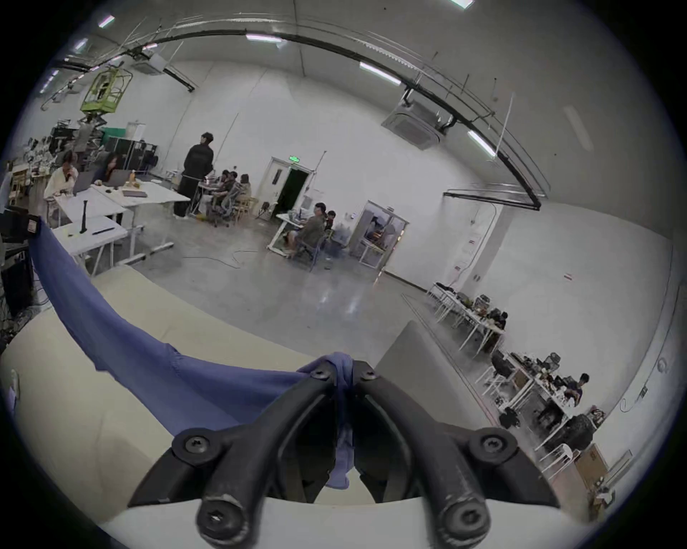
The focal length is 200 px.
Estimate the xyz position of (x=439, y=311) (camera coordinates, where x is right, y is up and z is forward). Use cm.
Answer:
(310.8, -120.7, 607.3)

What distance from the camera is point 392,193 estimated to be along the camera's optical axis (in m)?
6.48

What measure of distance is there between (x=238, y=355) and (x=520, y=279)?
7.41 metres

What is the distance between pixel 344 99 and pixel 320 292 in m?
6.38

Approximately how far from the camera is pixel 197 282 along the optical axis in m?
2.00

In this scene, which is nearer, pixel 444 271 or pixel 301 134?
pixel 301 134

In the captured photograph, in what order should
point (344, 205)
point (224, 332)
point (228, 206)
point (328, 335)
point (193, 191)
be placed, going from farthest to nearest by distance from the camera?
1. point (344, 205)
2. point (228, 206)
3. point (193, 191)
4. point (328, 335)
5. point (224, 332)

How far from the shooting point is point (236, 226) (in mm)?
4469

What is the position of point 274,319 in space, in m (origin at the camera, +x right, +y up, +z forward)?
(-0.790, -0.517, 2.215)

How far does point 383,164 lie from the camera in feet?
20.02

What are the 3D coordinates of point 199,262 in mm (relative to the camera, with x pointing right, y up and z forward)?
(-1991, 169, 2360)

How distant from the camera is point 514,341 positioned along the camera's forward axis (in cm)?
437.8

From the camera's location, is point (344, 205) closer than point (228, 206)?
No

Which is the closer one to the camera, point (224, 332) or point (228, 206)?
point (224, 332)

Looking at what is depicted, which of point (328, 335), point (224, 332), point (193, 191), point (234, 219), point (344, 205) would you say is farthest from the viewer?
point (344, 205)

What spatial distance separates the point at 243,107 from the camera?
4.80m

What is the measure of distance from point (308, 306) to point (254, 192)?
200.76 inches

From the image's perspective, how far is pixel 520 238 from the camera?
5.24 metres

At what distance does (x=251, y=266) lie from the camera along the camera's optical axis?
3.07m

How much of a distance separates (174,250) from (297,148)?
5117 mm

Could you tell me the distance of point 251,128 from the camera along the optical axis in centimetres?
514.9

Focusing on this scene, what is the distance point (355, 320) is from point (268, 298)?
1395mm

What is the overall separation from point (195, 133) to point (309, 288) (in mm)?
7210
